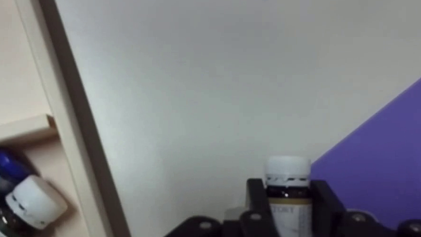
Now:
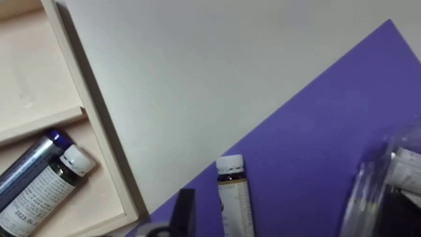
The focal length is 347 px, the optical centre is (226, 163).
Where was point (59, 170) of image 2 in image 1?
[1, 219]
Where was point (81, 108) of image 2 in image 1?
[47, 117]
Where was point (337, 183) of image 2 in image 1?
out of view
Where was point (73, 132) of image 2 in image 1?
[36, 153]
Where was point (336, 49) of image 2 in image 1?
out of view
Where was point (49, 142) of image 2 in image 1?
out of view
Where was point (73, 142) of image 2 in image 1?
[34, 171]
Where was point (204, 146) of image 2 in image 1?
[238, 186]
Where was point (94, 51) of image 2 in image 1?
[79, 34]
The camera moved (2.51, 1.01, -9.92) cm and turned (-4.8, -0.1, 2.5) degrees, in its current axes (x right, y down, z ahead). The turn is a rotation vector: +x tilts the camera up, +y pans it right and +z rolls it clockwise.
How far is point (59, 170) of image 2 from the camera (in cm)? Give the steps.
In image 1: (1, 219)
Lens distortion: small
Corrected for the turn = (1, 219) rotated by (4.8, 0.1, -2.5) degrees = (6, 199)
Disparity in x = 6 − 59 = -53 px
Pixels from centre = 6 − 226 = -220 px
Depth = (focal length × move right − pixels from centre × move ahead) ÷ disparity = (347 × 2.51 − (-220) × (-9.92)) ÷ (-53) = (870.97 − 2182.4) ÷ (-53) = -1311.43 ÷ (-53) = 24.7 cm
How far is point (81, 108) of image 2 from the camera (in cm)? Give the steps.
In image 1: (47, 117)
Lens distortion: small
Corrected for the turn = (47, 117) rotated by (4.8, 0.1, -2.5) degrees = (43, 95)
Disparity in x = 43 − 81 = -38 px
Pixels from centre = 43 − 226 = -183 px
Depth = (focal length × move right − pixels from centre × move ahead) ÷ disparity = (347 × 2.51 − (-183) × (-9.92)) ÷ (-38) = (870.97 − 1815.36) ÷ (-38) = -944.39 ÷ (-38) = 24.9 cm
